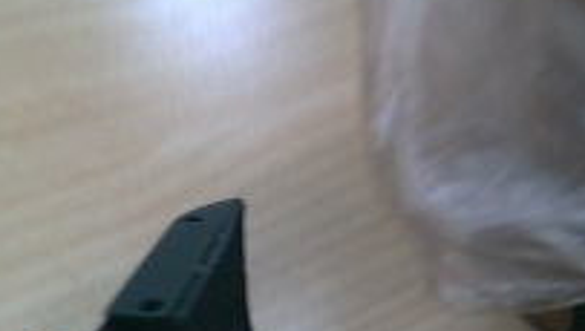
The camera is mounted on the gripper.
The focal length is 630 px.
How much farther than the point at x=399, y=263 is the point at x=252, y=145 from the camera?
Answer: about 2.4 cm
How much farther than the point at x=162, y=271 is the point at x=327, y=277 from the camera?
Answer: about 6.7 cm
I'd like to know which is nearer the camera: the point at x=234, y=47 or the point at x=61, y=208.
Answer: the point at x=61, y=208
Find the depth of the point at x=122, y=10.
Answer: about 21.1 cm
